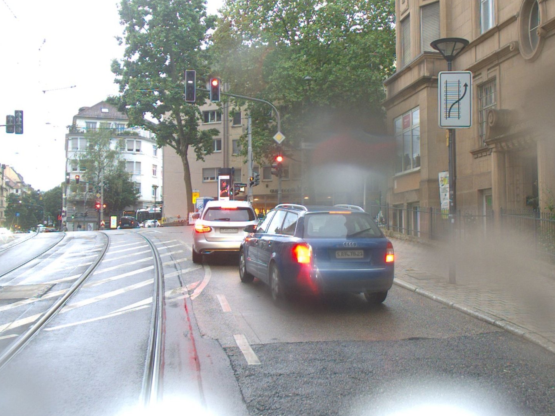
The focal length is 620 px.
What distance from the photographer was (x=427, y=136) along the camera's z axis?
2106 centimetres

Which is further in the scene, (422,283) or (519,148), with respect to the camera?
(519,148)

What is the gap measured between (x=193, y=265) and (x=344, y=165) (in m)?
46.7

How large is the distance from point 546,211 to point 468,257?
2259mm

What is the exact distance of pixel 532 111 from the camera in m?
15.2

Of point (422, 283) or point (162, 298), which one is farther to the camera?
point (422, 283)

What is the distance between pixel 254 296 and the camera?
392 inches

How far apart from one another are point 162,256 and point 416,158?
40.1ft

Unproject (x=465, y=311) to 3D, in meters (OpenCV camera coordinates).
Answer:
(2.69, 1.41, 8.83)

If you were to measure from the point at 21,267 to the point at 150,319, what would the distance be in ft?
26.6

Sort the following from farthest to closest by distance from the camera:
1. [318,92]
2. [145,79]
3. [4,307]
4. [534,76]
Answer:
1. [145,79]
2. [318,92]
3. [534,76]
4. [4,307]

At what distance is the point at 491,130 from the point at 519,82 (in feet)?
4.90

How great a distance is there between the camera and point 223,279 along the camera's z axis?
39.4 feet

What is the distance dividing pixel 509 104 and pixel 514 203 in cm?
272

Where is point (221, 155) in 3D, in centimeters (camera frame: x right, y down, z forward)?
(-608, -535, 6679)

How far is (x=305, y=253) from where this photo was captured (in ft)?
28.1

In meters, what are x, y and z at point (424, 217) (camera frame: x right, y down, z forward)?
(5.02, 0.30, 21.02)

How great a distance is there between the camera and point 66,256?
58.0ft

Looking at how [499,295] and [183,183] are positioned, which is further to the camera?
[183,183]

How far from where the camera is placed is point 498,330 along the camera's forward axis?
7.55m

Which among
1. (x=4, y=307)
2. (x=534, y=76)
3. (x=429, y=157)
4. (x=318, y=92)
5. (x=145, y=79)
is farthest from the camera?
(x=145, y=79)

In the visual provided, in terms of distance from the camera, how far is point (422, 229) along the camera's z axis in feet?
70.1

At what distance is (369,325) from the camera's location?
26.4 feet
